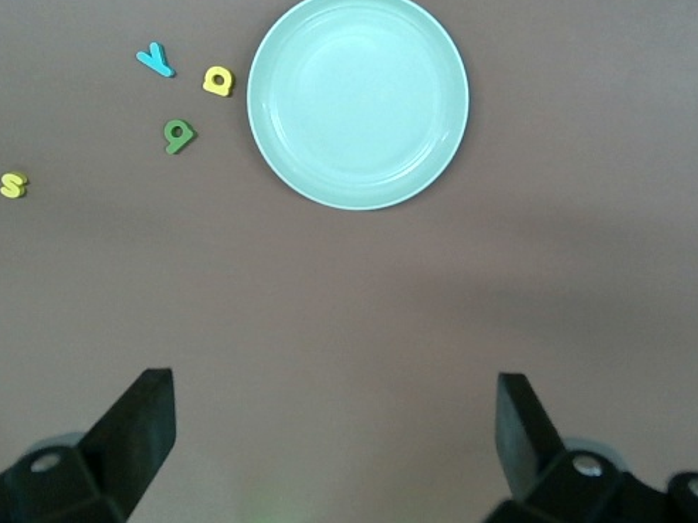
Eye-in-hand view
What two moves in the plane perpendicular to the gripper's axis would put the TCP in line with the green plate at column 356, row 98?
left by 4 millimeters, up by 99 millimeters

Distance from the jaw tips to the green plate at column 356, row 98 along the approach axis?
362 millimeters

